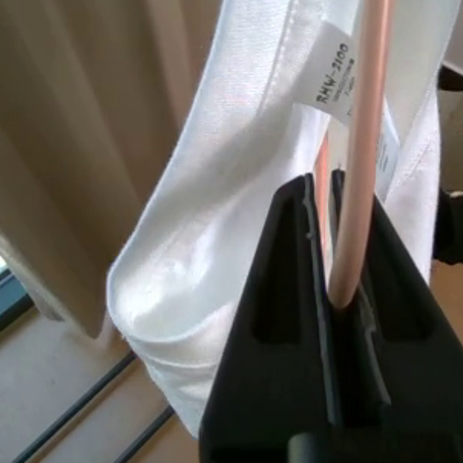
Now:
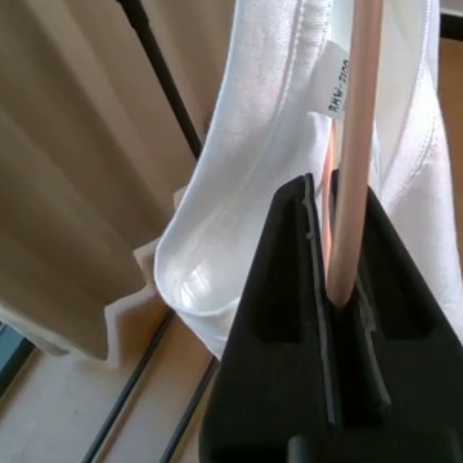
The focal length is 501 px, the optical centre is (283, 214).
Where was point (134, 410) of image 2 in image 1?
[108, 399]
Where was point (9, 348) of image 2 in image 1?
[12, 298]
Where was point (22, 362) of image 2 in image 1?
[18, 315]
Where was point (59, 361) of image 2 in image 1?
[51, 325]
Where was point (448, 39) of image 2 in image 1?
out of view
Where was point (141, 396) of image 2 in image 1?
[120, 388]
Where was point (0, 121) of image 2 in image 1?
[83, 93]
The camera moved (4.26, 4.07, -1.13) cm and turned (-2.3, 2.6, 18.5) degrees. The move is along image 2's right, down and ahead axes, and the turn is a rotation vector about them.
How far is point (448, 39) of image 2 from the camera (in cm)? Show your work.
Same point in image 1: out of view, so can't triangulate
Depth ≈ 171.7 cm
